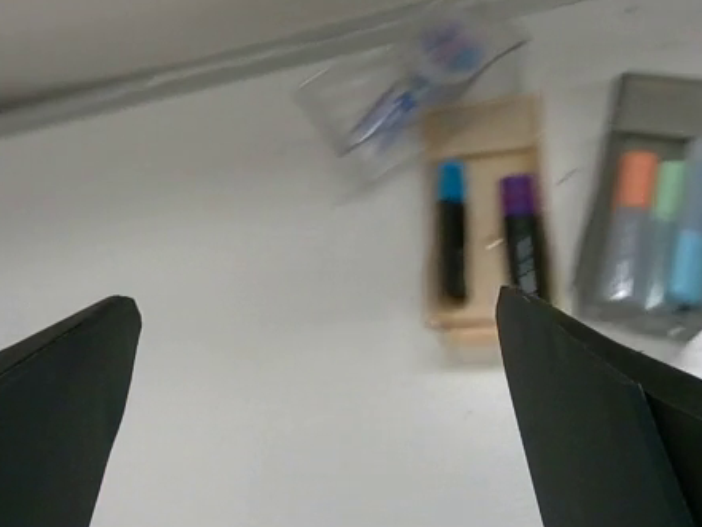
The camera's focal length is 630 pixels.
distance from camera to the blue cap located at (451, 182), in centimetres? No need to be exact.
46

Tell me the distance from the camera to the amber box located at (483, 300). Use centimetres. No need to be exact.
45

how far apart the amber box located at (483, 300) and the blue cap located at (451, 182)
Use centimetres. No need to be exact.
9

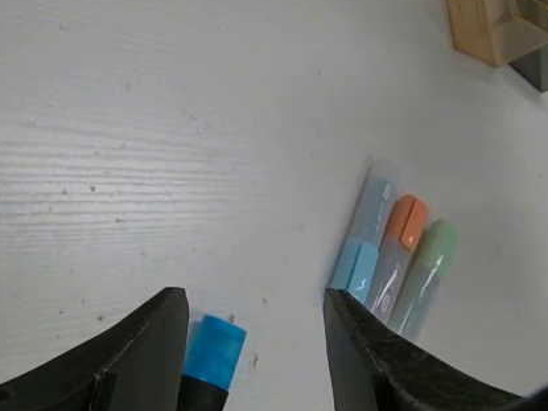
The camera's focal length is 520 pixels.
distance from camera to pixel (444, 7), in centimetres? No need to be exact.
50

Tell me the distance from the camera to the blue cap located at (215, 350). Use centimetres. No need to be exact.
25

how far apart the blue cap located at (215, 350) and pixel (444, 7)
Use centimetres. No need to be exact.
41

